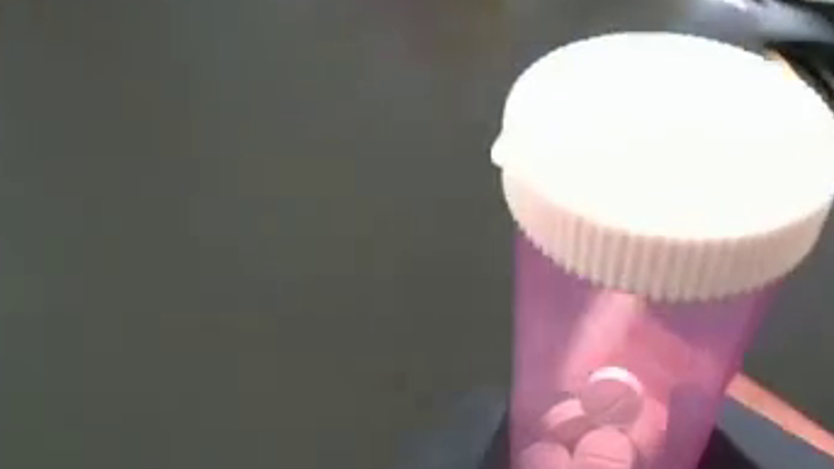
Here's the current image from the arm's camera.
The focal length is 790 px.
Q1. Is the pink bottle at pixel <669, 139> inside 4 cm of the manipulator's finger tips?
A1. No

